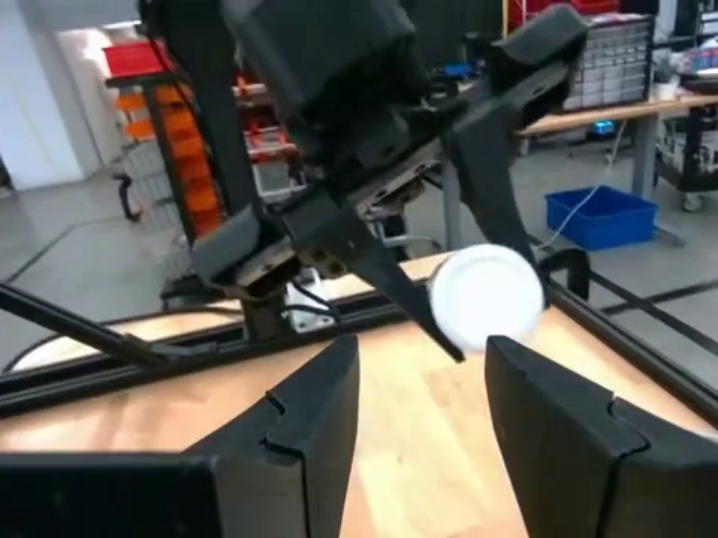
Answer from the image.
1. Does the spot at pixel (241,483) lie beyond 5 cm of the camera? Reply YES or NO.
NO
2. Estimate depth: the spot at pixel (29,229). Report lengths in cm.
467.8 cm
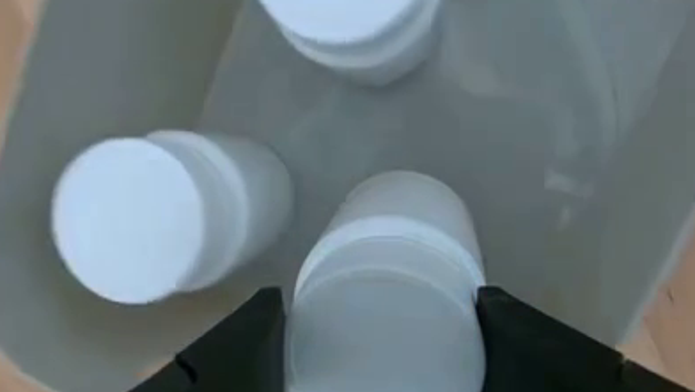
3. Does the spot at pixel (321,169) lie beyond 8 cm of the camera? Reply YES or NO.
YES
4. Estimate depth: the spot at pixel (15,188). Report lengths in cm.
12.2 cm
